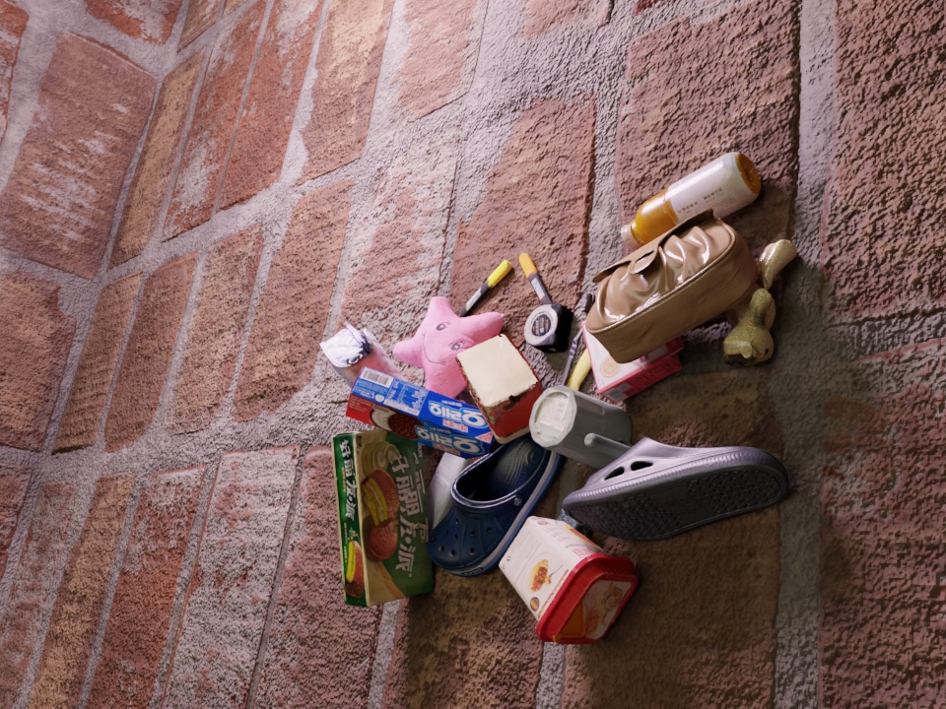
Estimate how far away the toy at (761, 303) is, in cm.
102.9
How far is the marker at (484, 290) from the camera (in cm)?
141.4
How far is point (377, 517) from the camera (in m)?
1.238
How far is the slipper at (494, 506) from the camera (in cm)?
119.9
